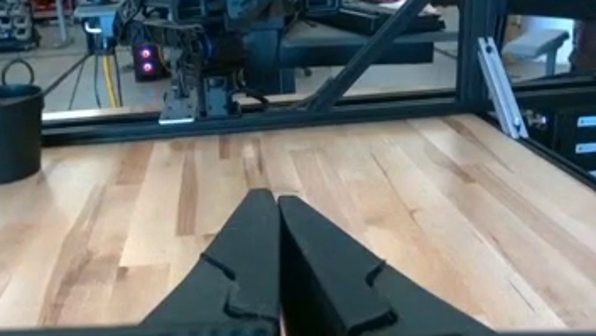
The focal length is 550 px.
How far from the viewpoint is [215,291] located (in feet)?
0.222

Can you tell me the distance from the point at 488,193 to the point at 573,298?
0.518 feet

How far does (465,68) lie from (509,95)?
72 mm

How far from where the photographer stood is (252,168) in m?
0.632

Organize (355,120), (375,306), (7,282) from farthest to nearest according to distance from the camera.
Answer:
(355,120) > (7,282) > (375,306)

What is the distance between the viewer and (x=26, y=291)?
43.7 centimetres

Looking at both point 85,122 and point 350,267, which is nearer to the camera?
point 350,267

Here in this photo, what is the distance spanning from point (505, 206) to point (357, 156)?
17.2cm

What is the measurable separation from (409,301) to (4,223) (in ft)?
1.839

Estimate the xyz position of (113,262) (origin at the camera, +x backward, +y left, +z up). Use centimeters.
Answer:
(-47.1, 16.2, -8.3)

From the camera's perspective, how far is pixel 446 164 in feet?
2.085

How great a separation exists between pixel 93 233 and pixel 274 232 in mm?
470

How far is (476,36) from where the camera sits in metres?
0.763

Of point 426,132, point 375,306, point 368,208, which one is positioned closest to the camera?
point 375,306

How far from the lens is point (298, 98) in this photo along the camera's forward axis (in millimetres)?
841

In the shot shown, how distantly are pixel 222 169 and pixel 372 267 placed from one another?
561mm

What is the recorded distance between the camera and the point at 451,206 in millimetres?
554

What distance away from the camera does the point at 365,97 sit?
32.48 inches

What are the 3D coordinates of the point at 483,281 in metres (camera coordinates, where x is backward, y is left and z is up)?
(-0.454, -0.142, -0.087)

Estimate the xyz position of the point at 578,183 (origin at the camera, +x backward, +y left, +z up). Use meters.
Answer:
(-0.594, -0.282, -0.014)

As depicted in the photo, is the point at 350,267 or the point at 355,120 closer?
the point at 350,267

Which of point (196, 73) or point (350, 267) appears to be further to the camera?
point (196, 73)

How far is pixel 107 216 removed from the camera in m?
0.540
